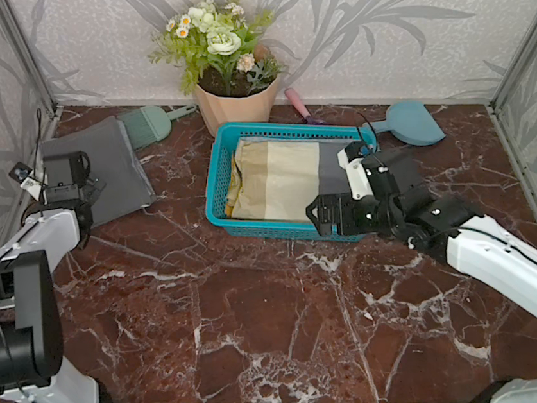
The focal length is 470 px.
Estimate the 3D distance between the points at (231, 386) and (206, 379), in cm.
4.5
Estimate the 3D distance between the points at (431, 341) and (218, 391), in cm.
39.1
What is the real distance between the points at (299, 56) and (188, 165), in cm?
38.4
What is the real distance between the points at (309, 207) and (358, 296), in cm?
23.7
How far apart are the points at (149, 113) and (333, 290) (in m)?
0.628
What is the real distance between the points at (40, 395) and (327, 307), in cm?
53.6
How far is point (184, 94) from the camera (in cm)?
103.3
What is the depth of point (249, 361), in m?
0.833
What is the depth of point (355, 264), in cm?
95.2
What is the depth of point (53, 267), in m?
0.583
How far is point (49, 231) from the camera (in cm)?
59.3
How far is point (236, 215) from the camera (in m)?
0.945
